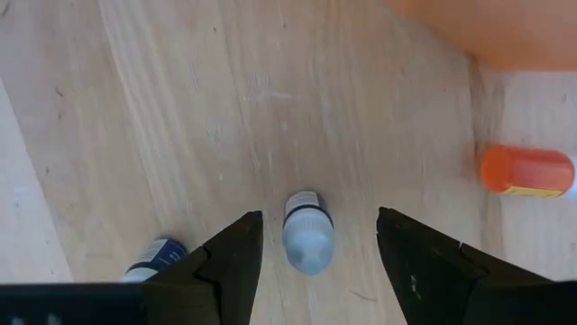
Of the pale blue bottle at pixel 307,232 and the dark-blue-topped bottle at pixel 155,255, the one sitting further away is the dark-blue-topped bottle.
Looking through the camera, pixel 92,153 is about 12.9 centimeters away.
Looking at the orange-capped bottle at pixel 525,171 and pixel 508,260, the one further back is pixel 508,260.
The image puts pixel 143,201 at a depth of 13.3 centimeters.
